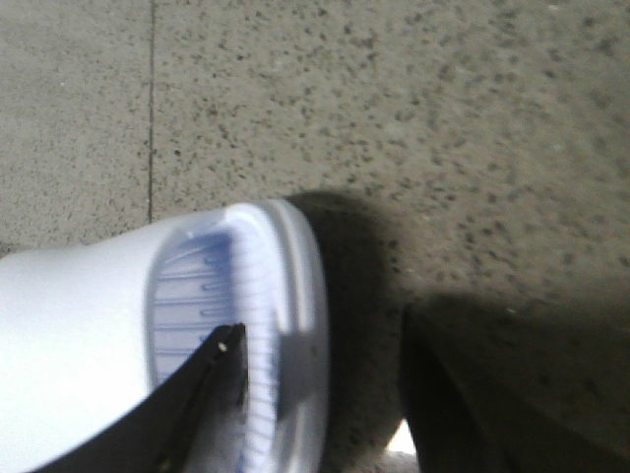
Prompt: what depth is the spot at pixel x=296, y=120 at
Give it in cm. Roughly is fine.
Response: 17

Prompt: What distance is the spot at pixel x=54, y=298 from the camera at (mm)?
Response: 149

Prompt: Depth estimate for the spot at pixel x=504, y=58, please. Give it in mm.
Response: 127

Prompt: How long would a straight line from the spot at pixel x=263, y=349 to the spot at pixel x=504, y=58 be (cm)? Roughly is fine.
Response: 10

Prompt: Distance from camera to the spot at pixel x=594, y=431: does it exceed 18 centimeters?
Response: No.

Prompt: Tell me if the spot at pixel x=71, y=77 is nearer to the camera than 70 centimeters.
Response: Yes.

